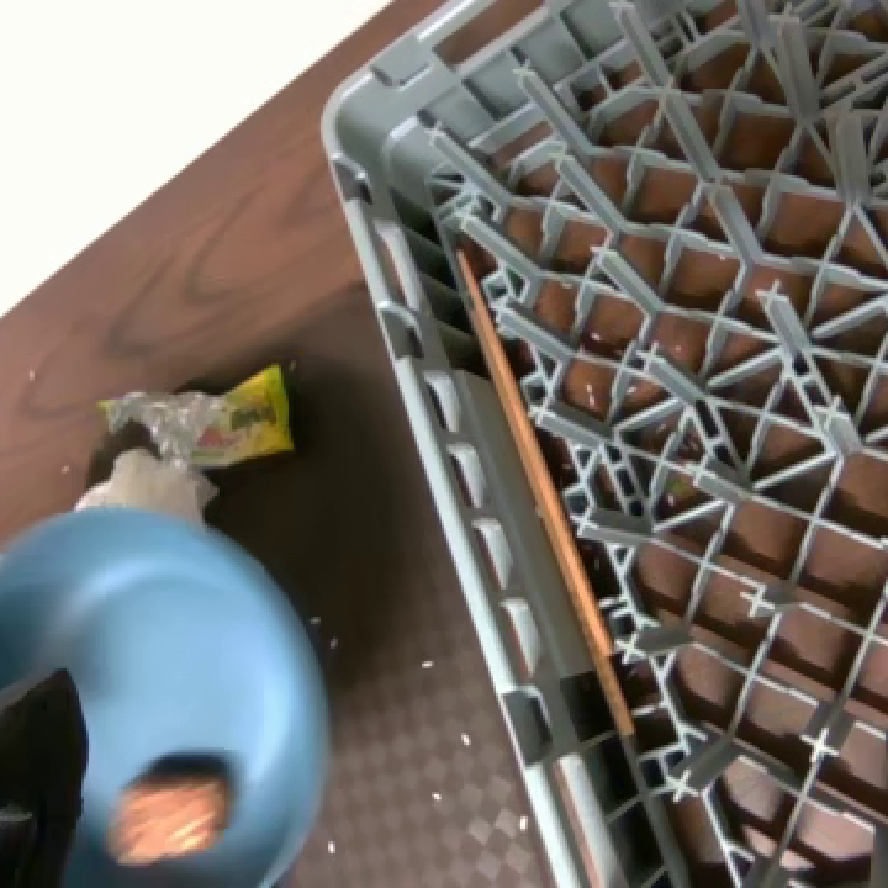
1. If the arms must not cross, with one working from the image's left and the other from its right, which object goes to the right arm, the thin wooden stick seen at x=536, y=469 or the light-blue cup seen at x=131, y=600?
The thin wooden stick
2. If a scanner swept across the photo starting from its left edge, which would it reach first, the light-blue cup seen at x=131, y=600 or the thin wooden stick seen at x=536, y=469?
The light-blue cup
